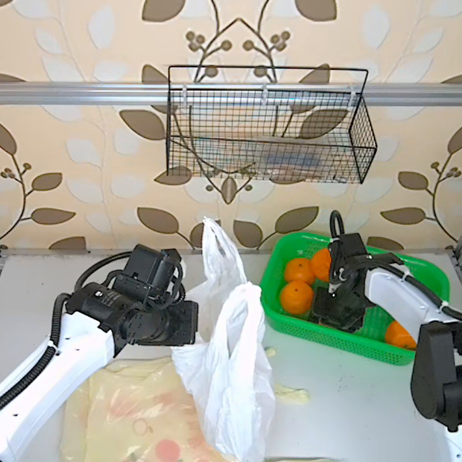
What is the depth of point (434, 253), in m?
1.241
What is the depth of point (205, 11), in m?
0.839
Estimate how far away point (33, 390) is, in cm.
48.4
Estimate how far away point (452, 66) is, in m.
0.909
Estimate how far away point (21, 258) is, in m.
1.230
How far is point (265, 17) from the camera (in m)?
0.845
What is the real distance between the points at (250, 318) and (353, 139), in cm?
51.8
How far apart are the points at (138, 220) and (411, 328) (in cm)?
71.1
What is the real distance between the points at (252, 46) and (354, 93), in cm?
20.8
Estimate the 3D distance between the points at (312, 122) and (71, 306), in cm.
65.3
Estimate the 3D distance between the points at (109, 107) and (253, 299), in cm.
54.5
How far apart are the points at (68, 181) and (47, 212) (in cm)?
10.5
